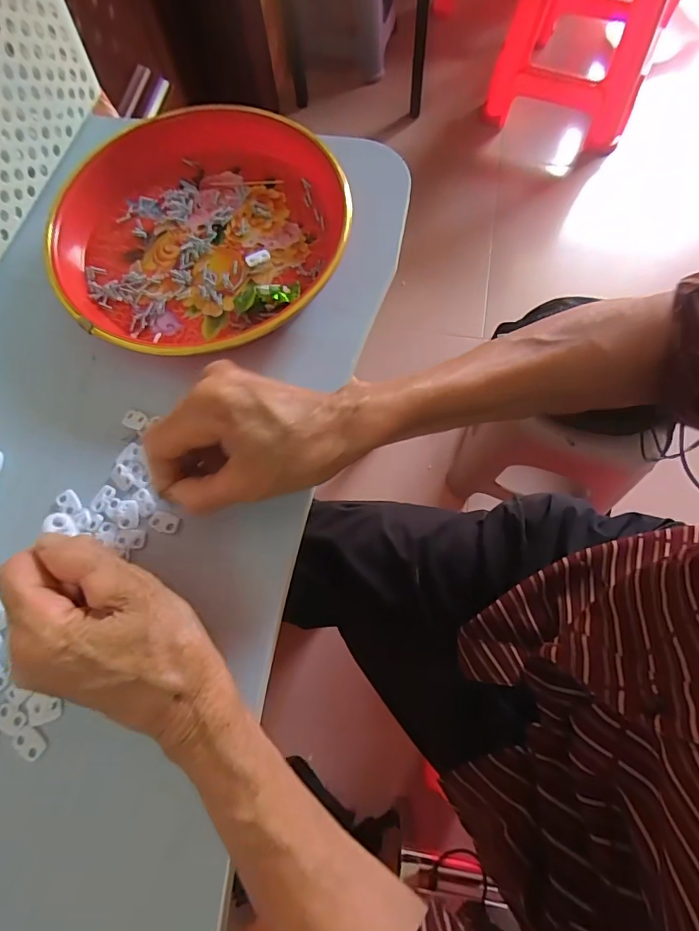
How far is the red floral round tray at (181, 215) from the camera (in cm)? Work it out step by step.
Edge pixels: (45, 235), (350, 233)
Real size ≈ 22.5 cm
Size in the image = √((350 - 45)² + (235 - 233)²) = 305 px
Focal length ≈ 470 px
Depth = focal length × real size / size in the image = 470 × 22.5 / 305 = 34.7 cm
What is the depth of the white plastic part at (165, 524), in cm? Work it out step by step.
Edge pixels: (148, 522), (181, 522)
Real size ≈ 2.0 cm
Size in the image = 181 - 148 = 33 px
Depth = focal length × real size / size in the image = 470 × 2.0 / 33 = 28.5 cm
